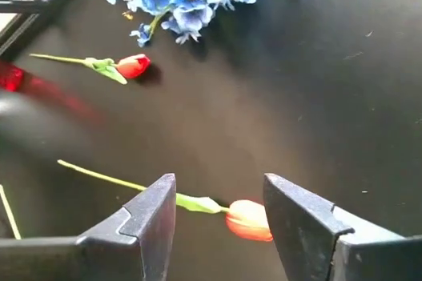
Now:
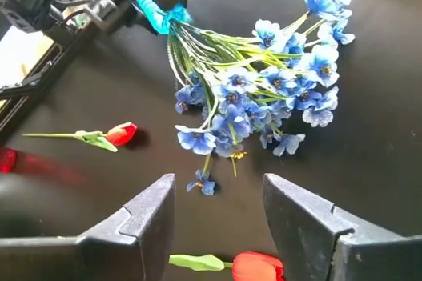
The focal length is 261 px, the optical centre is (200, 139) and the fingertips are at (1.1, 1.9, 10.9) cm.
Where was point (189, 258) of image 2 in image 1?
[186, 199]
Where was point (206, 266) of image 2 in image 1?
[201, 207]
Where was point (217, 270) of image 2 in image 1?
[211, 213]
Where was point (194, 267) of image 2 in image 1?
[189, 207]
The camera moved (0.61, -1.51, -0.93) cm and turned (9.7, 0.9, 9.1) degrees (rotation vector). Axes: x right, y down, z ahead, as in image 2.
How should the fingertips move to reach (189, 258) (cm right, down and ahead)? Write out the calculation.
Match in image 1: (186, 199)
Lens distortion: small
Corrected for the turn = (186, 199) rotated by (-9.7, -0.9, -9.1) degrees = (195, 250)
Disparity in y = 250 - 258 = -8 px, too small to triangulate
Depth by eye ≈ 28.1 cm
Right of the camera = (x - centre x) × depth / focal length = (189 - 200) × 28.1 / 261 = -1.2 cm
Down from the camera = (y - centre y) × depth / focal length = (258 - 139) × 28.1 / 261 = 12.8 cm
Offset = (right, down, depth) - fingertips = (-1.2, 12.8, 28.1) - (1.1, 1.9, 10.9) = (-2.3, 10.9, 17.2) cm
Would closing now pinch that exact spot? no
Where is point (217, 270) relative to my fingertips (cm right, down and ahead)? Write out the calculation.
Match in image 1: (211, 213)
Lens distortion: small
Corrected for the turn = (211, 213) rotated by (-9.7, -0.9, -9.1) degrees = (223, 261)
Disparity in y = 261 - 270 = -9 px, too small to triangulate
Depth by eye ≈ 27.3 cm
Right of the camera = (x - centre x) × depth / focal length = (217 - 200) × 27.3 / 261 = 1.8 cm
Down from the camera = (y - centre y) × depth / focal length = (270 - 139) × 27.3 / 261 = 13.7 cm
Offset = (right, down, depth) - fingertips = (1.8, 13.7, 27.3) - (1.1, 1.9, 10.9) = (0.7, 11.8, 16.4) cm
Would closing now pinch that exact spot? no
